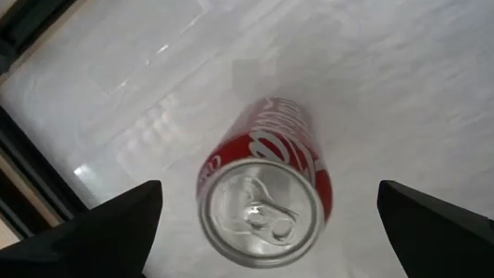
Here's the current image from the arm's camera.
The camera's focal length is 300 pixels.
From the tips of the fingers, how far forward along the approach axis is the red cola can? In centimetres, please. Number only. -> 1.2
